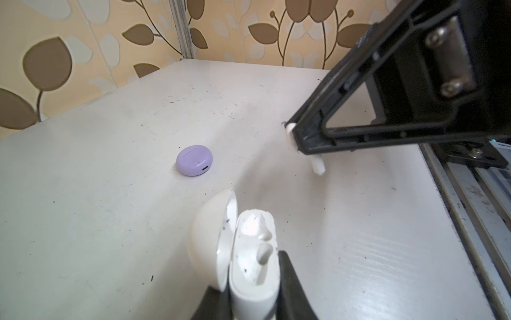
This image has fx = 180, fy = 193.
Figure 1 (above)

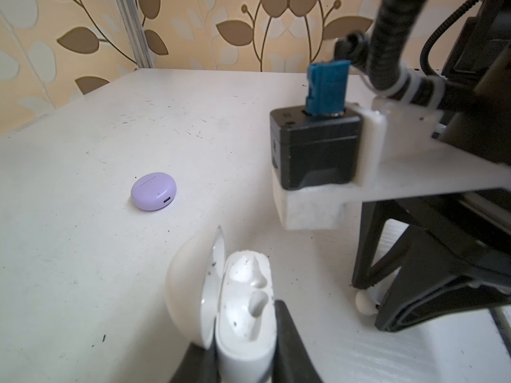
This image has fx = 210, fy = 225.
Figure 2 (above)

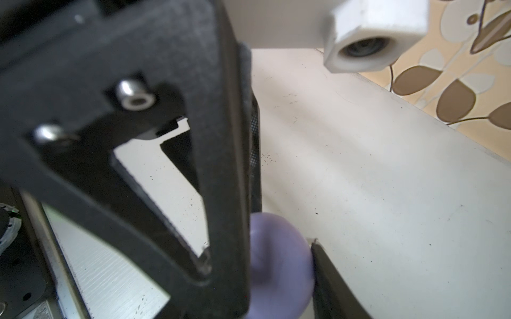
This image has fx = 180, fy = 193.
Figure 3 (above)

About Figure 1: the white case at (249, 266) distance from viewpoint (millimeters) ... 71
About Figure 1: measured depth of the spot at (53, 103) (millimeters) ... 409
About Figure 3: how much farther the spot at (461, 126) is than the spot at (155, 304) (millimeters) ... 263
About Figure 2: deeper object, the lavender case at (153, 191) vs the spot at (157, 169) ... spot at (157, 169)
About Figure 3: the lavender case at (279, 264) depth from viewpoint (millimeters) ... 80
